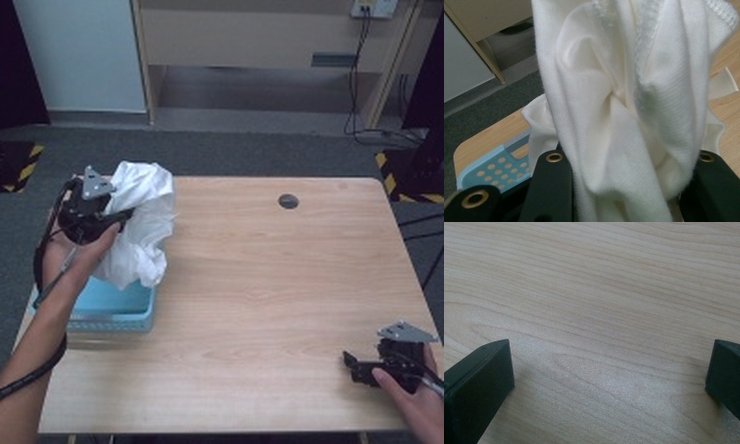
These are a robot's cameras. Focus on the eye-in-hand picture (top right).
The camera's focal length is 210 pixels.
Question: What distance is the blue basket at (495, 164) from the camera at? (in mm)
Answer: 271

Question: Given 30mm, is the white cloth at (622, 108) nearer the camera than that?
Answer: No

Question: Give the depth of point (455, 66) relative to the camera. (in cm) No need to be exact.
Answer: 127

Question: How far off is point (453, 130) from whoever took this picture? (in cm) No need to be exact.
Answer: 128

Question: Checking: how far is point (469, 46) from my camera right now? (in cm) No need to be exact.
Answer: 124

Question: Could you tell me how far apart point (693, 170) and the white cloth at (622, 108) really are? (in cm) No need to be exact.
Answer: 3

